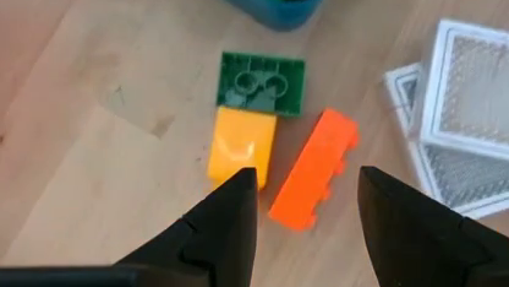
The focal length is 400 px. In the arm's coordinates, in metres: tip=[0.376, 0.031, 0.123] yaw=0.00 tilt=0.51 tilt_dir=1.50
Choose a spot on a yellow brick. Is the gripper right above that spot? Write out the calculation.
Yellow brick: pixel (244, 135)
Going straight down, the gripper lands at: (277, 177)
Offset right in the picture ≈ -0.019 m
Offset up in the picture ≈ 0.022 m
Picture right, in the arm's axes = (cos(yaw), sin(yaw)) = (cos(0.00), sin(0.00)) = (1.000, 0.000)
Picture up, in the arm's axes = (-sin(yaw), cos(yaw)) = (0.000, 1.000)
Move = offset right × picture right + offset up × picture up = -0.019 × (1.000, 0.000) + 0.022 × (0.000, 1.000) = (-0.019, 0.022) m
New position = tip + move = (0.376, 0.031) + (-0.019, 0.022) = (0.357, 0.053) m
Length of the move = √((-0.019)² + 0.022²) = 0.029 m
Lined up (within 0.02 m)? 0.029 ≥ 0.02, so no
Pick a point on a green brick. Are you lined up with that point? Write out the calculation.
Green brick: pixel (262, 80)
Going straight down, the gripper lands at: (277, 177)
Offset right in the picture ≈ -0.010 m
Offset up in the picture ≈ 0.053 m
Picture right, in the arm's axes = (cos(yaw), sin(yaw)) = (cos(0.00), sin(0.00)) = (1.000, 0.000)
Picture up, in the arm's axes = (-sin(yaw), cos(yaw)) = (0.000, 1.000)
Move = offset right × picture right + offset up × picture up = -0.010 × (1.000, 0.000) + 0.053 × (0.000, 1.000) = (-0.010, 0.053) m
New position = tip + move = (0.376, 0.031) + (-0.010, 0.053) = (0.366, 0.084) m
Length of the move = √((-0.010)² + 0.053²) = 0.054 m
Lined up (within 0.02 m)? 0.054 ≥ 0.02, so no
